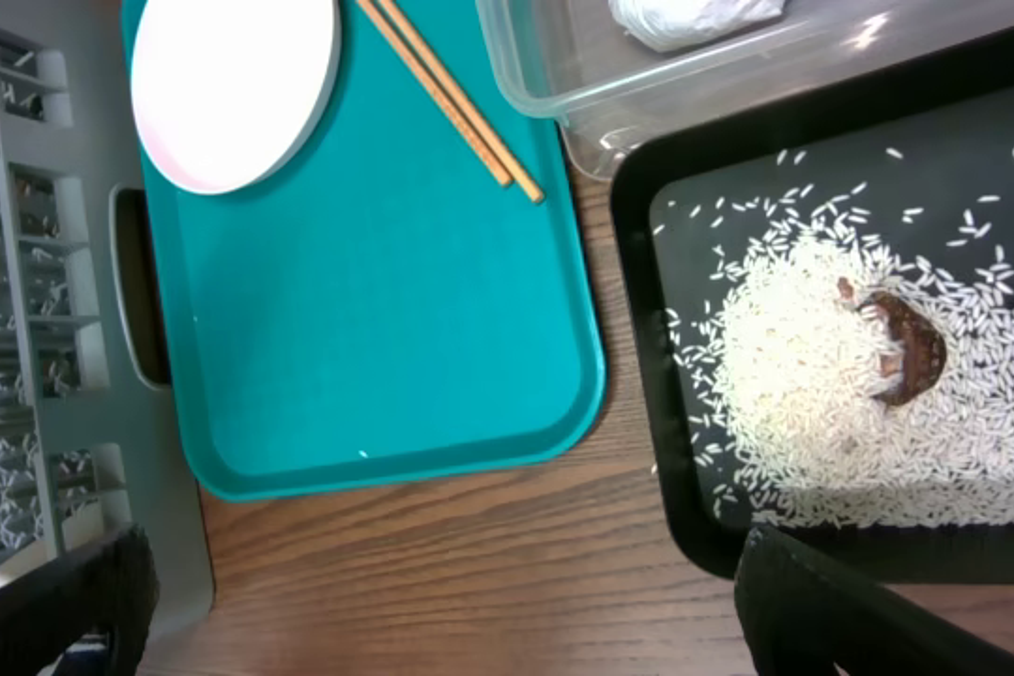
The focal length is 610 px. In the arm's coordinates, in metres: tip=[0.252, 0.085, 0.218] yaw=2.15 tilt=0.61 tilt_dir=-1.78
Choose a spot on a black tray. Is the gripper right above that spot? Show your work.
Black tray: at (951, 553)
Where the gripper would land: (646, 408)
Error right in the picture ≈ 0.115 m
Error up in the picture ≈ -0.051 m
Picture right, in the arm's axes = (cos(yaw), sin(yaw)) = (cos(2.15), sin(2.15)) = (-0.547, 0.837)
Picture up, in the arm's axes = (-sin(yaw), cos(yaw)) = (-0.837, -0.547)
Move = error right * picture right + error up * picture up = 0.115 * (-0.547, 0.837) + (-0.051) * (-0.837, -0.547) = (-0.020, 0.124) m
Goal = tip + move = (0.252, 0.085) + (-0.020, 0.124) = (0.232, 0.209) m
Distance to move = sqrt((-0.020)^2 + 0.124^2) = 0.126 m
Lined up (within 0.02 m)? 0.126 >= 0.02, so no
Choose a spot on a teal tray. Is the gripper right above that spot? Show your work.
Teal tray: at (384, 331)
Where the gripper would land: (646, 408)
Error right in the picture ≈ -0.155 m
Error up in the picture ≈ 0.035 m
Picture right, in the arm's axes = (cos(yaw), sin(yaw)) = (cos(2.15), sin(2.15)) = (-0.547, 0.837)
Picture up, in the arm's axes = (-sin(yaw), cos(yaw)) = (-0.837, -0.547)
Move = error right * picture right + error up * picture up = -0.155 * (-0.547, 0.837) + 0.035 * (-0.837, -0.547) = (0.055, -0.149) m
Goal = tip + move = (0.252, 0.085) + (0.055, -0.149) = (0.307, -0.064) m
Distance to move = sqrt(0.055^2 + (-0.149)^2) = 0.159 m
Lined up (within 0.02 m)? 0.159 >= 0.02, so no
